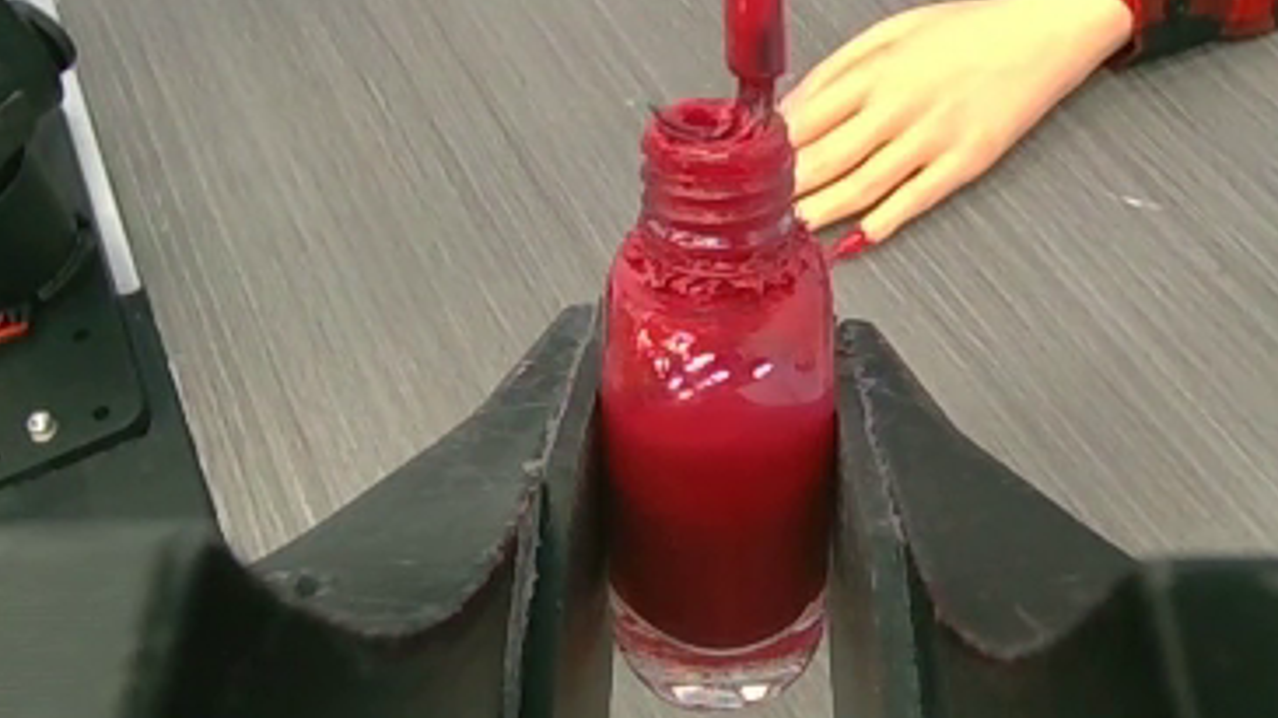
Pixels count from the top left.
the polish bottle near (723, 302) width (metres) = 0.02
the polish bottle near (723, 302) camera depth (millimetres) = 110
